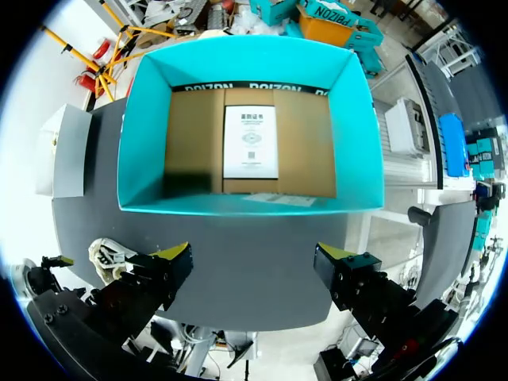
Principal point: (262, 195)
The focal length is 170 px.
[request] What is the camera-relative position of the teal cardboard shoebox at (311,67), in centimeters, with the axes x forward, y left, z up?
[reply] (25.7, -11.2, 24.1)
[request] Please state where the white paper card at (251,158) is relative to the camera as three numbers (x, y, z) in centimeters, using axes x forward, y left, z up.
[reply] (34.6, 0.9, 6.2)
